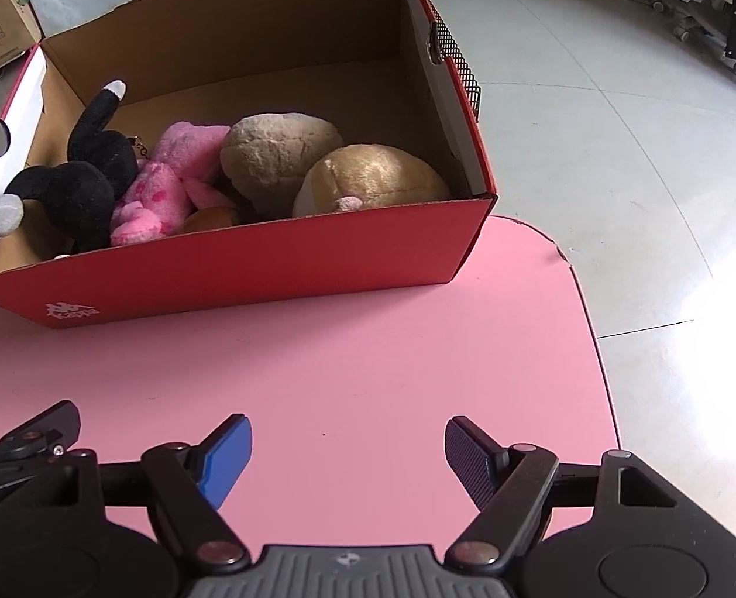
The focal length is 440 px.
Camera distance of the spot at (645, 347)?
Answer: The depth is 54.8 centimeters.
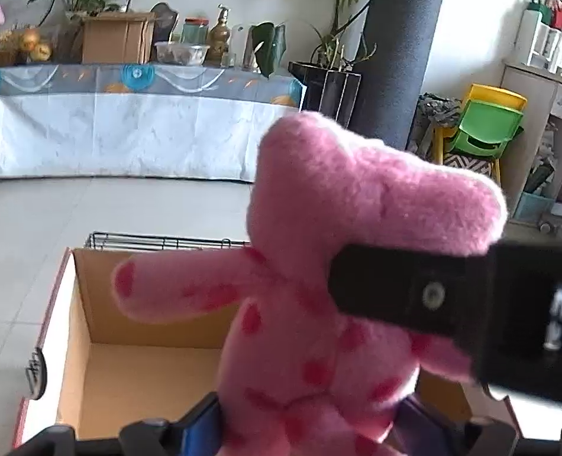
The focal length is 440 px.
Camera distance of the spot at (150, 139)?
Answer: The depth is 147.4 centimeters.
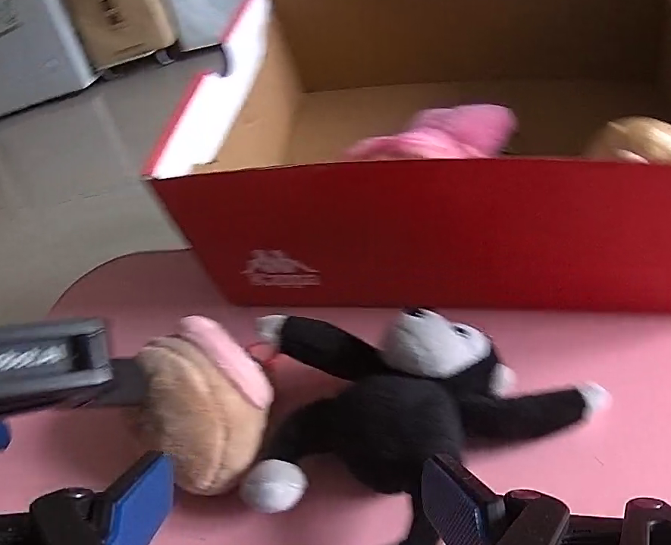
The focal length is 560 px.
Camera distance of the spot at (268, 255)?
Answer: The depth is 31.3 centimeters.
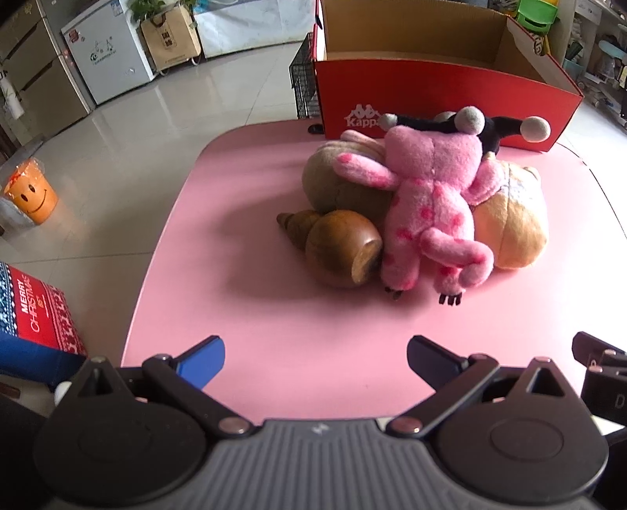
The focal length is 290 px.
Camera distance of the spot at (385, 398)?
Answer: The depth is 19.2 centimeters.
